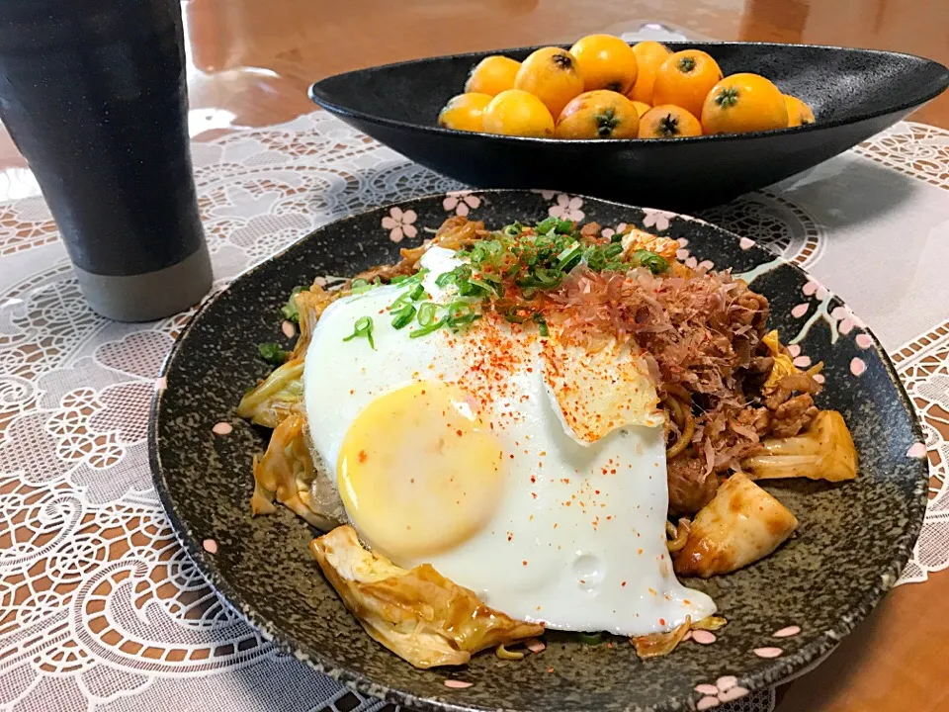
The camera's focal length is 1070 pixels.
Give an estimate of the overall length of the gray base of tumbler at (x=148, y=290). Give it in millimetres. approximately 48 mm
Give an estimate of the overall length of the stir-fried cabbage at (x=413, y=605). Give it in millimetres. approximately 63 mm
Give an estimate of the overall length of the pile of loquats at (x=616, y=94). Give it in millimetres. approximately 157 mm
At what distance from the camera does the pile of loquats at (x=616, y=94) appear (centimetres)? approximately 44.8 cm
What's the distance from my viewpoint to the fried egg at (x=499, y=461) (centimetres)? approximately 29.6 cm
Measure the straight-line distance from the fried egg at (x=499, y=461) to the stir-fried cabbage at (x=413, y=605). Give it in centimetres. approximately 4.6 cm
